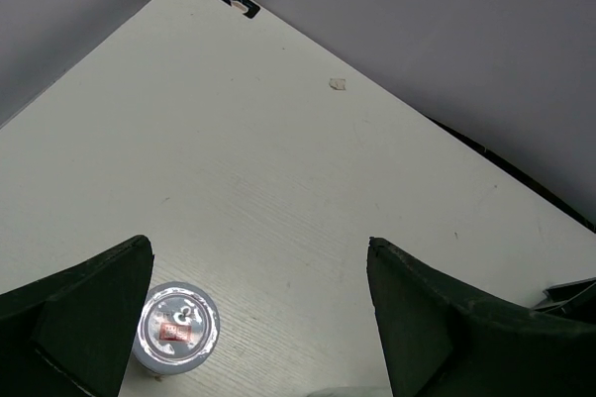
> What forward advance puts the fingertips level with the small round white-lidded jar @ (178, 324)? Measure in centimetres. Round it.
About 2 cm
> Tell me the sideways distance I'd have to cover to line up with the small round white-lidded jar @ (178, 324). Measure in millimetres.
58 mm left
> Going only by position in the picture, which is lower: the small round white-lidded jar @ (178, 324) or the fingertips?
The small round white-lidded jar @ (178, 324)
